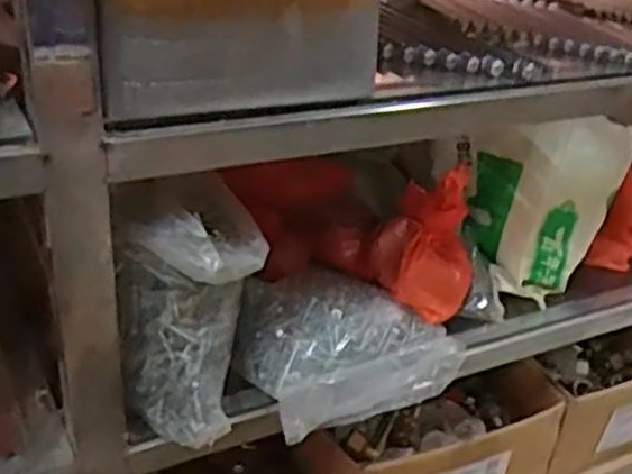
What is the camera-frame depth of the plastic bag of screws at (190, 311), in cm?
51.5
